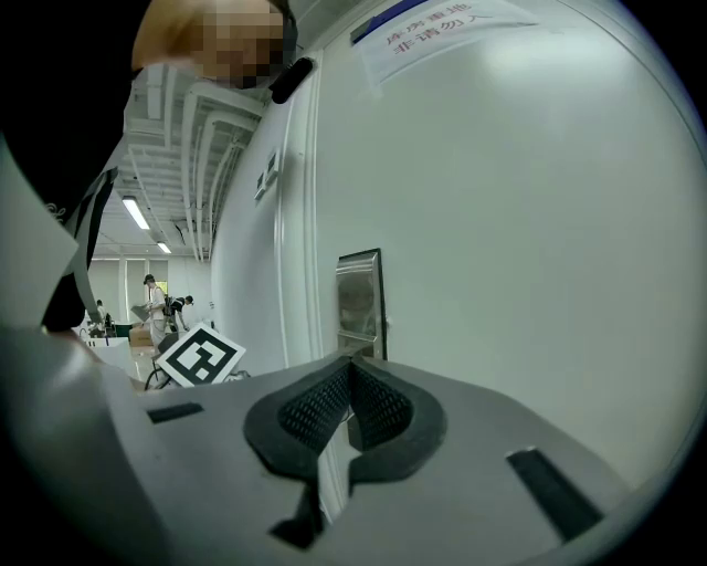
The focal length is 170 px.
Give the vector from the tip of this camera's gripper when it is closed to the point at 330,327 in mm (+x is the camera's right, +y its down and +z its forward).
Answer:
(-29, 23, 143)

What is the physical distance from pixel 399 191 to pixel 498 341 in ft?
0.575

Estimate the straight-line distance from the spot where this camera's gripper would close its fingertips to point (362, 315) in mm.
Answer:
91

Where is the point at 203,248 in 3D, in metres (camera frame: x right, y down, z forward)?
(-3.726, -0.753, 3.272)

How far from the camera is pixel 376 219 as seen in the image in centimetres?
19.2

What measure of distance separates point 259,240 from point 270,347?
342 mm

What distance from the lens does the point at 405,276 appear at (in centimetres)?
16.8

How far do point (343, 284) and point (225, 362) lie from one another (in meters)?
0.157

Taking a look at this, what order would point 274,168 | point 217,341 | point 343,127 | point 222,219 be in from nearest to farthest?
point 217,341 < point 343,127 < point 274,168 < point 222,219

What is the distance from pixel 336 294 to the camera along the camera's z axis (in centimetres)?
24.1

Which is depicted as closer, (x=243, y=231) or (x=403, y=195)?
(x=403, y=195)

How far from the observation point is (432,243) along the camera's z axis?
0.148m

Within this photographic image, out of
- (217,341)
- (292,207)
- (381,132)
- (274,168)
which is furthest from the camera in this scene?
(274,168)

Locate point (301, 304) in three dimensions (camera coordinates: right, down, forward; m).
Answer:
(-0.096, 0.047, 0.291)

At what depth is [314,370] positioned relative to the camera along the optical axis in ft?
0.257

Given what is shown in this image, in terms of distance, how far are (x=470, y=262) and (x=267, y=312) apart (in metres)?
0.479

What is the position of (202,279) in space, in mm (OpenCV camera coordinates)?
(-4481, 18, 3933)

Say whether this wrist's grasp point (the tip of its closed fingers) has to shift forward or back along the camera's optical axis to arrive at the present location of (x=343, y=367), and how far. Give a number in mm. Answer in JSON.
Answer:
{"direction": "back", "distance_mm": 20}

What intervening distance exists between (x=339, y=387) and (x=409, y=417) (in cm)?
4.3

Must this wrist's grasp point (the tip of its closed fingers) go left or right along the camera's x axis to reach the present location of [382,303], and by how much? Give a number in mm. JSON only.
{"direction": "right", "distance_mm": 39}

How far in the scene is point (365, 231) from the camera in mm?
205

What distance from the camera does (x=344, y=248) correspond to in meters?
0.230

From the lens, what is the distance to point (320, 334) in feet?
0.879

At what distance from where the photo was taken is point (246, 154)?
0.893 meters

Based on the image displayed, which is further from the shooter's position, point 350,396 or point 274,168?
point 274,168

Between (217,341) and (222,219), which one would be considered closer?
(217,341)

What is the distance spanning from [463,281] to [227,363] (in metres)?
0.222
